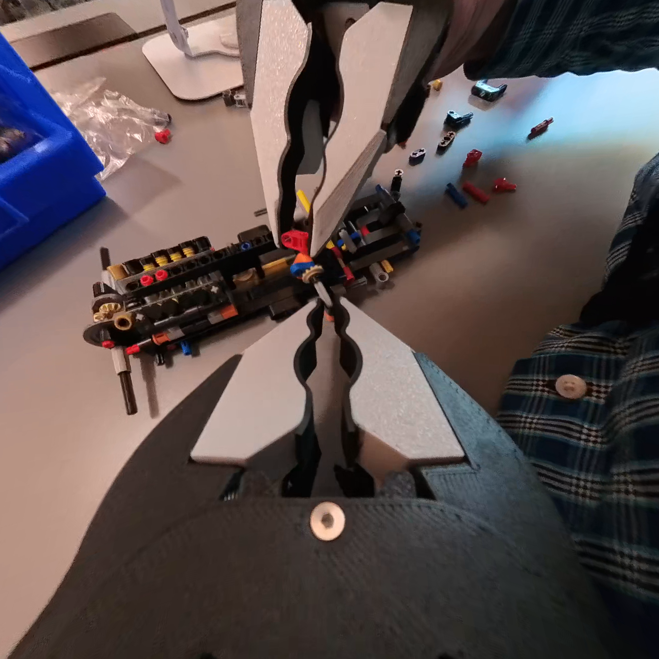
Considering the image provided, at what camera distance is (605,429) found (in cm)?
9.7

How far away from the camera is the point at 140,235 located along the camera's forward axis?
21.2cm

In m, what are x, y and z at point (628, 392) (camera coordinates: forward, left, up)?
(0.096, -0.104, -0.022)

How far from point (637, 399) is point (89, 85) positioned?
1.623ft

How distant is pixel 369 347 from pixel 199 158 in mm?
258

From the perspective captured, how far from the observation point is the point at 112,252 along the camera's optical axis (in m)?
0.206

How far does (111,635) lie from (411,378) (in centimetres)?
7.7

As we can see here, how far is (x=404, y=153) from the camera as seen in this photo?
0.794 ft

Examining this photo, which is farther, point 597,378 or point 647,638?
point 597,378

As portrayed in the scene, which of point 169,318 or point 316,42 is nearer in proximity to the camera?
point 316,42

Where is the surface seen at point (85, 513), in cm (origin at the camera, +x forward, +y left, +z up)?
(13.5, 11.9, -9.0)

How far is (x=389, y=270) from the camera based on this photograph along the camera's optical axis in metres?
0.183

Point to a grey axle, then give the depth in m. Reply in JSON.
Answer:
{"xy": [322, 290], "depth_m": 0.145}

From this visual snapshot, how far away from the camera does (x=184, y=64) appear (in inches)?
12.48

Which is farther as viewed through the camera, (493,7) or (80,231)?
(80,231)

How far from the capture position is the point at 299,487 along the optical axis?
13.7cm

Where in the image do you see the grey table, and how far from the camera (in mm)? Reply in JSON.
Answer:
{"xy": [71, 392], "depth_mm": 161}

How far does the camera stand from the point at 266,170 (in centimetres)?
13.8

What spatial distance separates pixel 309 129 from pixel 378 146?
0.054 metres

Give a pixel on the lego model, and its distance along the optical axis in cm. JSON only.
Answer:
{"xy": [214, 281], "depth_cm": 15.5}
